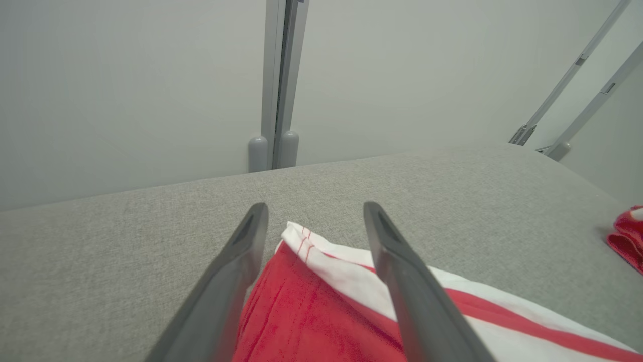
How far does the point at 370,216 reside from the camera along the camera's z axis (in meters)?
0.094

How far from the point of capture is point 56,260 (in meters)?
0.130

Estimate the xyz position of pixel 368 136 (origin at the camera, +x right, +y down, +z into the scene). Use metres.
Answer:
(0.122, -0.144, 0.642)

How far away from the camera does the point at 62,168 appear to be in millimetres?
363

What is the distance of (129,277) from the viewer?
5.13 inches

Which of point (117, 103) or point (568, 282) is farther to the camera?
point (117, 103)

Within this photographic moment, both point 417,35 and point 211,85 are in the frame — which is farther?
point 417,35

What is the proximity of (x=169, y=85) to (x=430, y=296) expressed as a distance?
43.8cm

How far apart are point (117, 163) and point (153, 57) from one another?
189 mm

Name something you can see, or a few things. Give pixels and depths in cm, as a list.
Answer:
- grey post (274, 75): 43.1 cm

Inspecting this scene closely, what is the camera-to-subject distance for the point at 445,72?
60.2cm

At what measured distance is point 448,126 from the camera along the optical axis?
2.497 feet

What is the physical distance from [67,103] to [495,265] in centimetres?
53.1

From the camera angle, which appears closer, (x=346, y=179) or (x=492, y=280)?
(x=492, y=280)

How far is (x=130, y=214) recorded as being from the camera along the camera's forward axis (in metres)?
0.168

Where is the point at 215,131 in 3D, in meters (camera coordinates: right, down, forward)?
(-0.194, -0.109, 0.444)

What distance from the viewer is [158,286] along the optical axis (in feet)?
0.425

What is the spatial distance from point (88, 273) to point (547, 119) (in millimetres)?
1338
